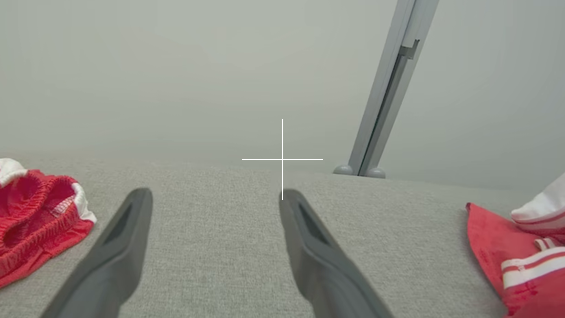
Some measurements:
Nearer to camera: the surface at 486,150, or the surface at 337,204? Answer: That would be the surface at 337,204.
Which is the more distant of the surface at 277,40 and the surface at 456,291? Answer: The surface at 277,40 sits farther back.
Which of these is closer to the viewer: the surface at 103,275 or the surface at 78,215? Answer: That would be the surface at 103,275.
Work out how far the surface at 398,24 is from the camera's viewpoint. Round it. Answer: Looks like 63cm.
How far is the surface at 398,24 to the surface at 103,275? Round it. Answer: About 67cm apart.
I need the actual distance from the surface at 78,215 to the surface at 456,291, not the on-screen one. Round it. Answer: roughly 29cm
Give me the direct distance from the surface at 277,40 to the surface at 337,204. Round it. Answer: roughly 38cm
